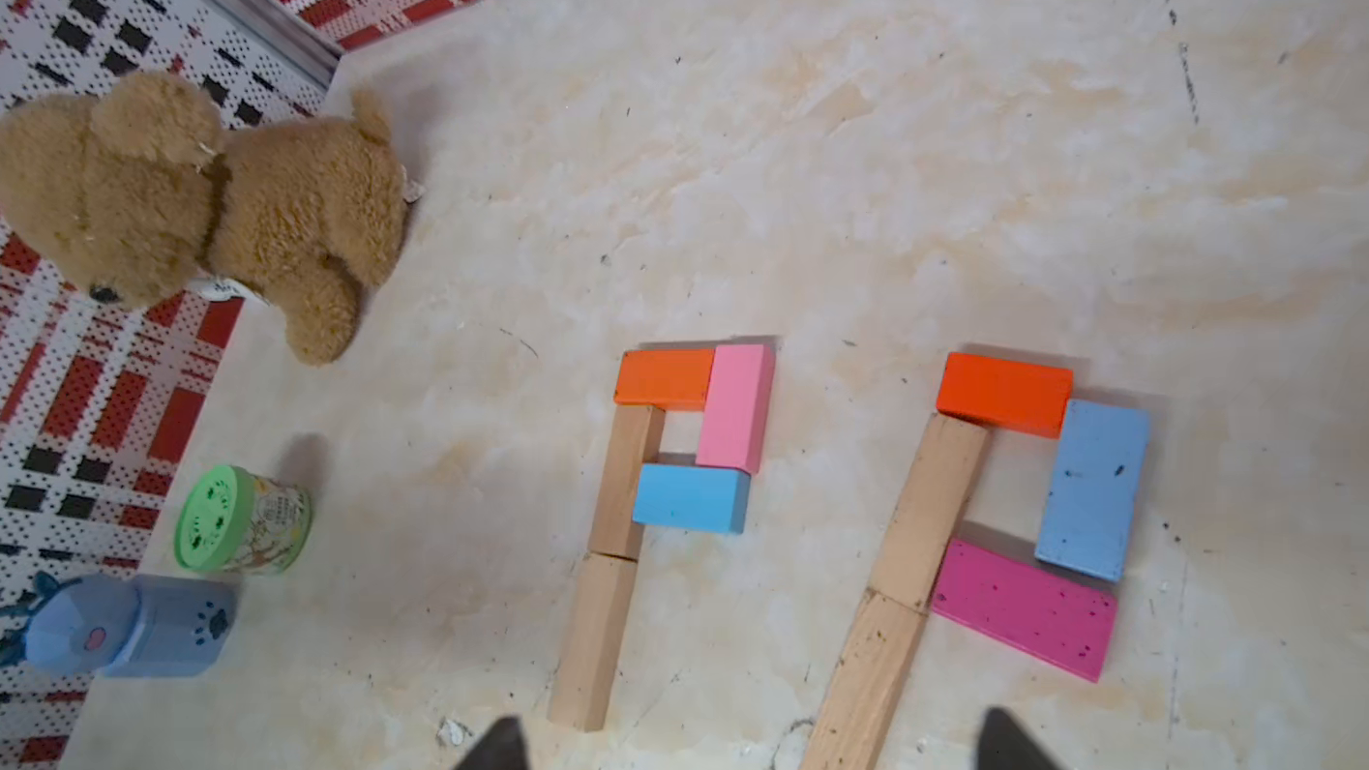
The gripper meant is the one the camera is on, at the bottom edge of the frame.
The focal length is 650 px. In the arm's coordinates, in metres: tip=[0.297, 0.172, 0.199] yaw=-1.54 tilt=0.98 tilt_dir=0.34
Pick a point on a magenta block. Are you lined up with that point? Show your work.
Magenta block: pixel (1024, 608)
Where the gripper would land if lowered straight down: (945, 741)
Error right in the image ≈ 0.036 m
Error up in the image ≈ 0.042 m
Image right, in the arm's axes = (cos(yaw), sin(yaw)) = (cos(-1.54), sin(-1.54)) = (0.031, -1.000)
Image up, in the arm's axes = (-sin(yaw), cos(yaw)) = (1.000, 0.031)
Move = error right · image right + error up · image up = 0.036 · (0.031, -1.000) + 0.042 · (1.000, 0.031) = (0.043, -0.035) m
New position = tip + move = (0.297, 0.172) + (0.043, -0.035) = (0.340, 0.137) m
Length of the move = √(0.043² + (-0.035)²) = 0.055 m
Lined up (within 0.02 m)? 0.055 ≥ 0.02, so no
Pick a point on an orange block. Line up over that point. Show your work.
Orange block: pixel (1004, 393)
Where the gripper would land if lowered straight down: (945, 741)
Error right in the image ≈ 0.043 m
Error up in the image ≈ 0.123 m
Image right, in the arm's axes = (cos(yaw), sin(yaw)) = (cos(-1.54), sin(-1.54)) = (0.031, -1.000)
Image up, in the arm's axes = (-sin(yaw), cos(yaw)) = (1.000, 0.031)
Move = error right · image right + error up · image up = 0.043 · (0.031, -1.000) + 0.123 · (1.000, 0.031) = (0.124, -0.039) m
New position = tip + move = (0.297, 0.172) + (0.124, -0.039) = (0.421, 0.133) m
Length of the move = √(0.124² + (-0.039)²) = 0.130 m
Already lined up (within 0.02 m)? 0.130 ≥ 0.02, so no
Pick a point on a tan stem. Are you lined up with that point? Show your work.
Tan stem: pixel (896, 597)
Where the gripper would land if lowered straight down: (945, 741)
Error right in the image ≈ -0.011 m
Error up in the image ≈ 0.048 m
Image right, in the arm's axes = (cos(yaw), sin(yaw)) = (cos(-1.54), sin(-1.54)) = (0.031, -1.000)
Image up, in the arm's axes = (-sin(yaw), cos(yaw)) = (1.000, 0.031)
Move = error right · image right + error up · image up = -0.011 · (0.031, -1.000) + 0.048 · (1.000, 0.031) = (0.048, 0.012) m
New position = tip + move = (0.297, 0.172) + (0.048, 0.012) = (0.345, 0.184) m
Length of the move = √(0.048² + 0.012²) = 0.049 m
Lined up (within 0.02 m)? 0.049 ≥ 0.02, so no
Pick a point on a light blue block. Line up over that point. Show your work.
Light blue block: pixel (693, 496)
Where the gripper would land if lowered straight down: (945, 741)
Error right in the image ≈ -0.104 m
Error up in the image ≈ 0.099 m
Image right, in the arm's axes = (cos(yaw), sin(yaw)) = (cos(-1.54), sin(-1.54)) = (0.031, -1.000)
Image up, in the arm's axes = (-sin(yaw), cos(yaw)) = (1.000, 0.031)
Move = error right · image right + error up · image up = -0.104 · (0.031, -1.000) + 0.099 · (1.000, 0.031) = (0.096, 0.107) m
New position = tip + move = (0.297, 0.172) + (0.096, 0.107) = (0.393, 0.279) m
Length of the move = √(0.096² + 0.107²) = 0.144 m
Already lined up (within 0.02 m)? 0.144 ≥ 0.02, so no
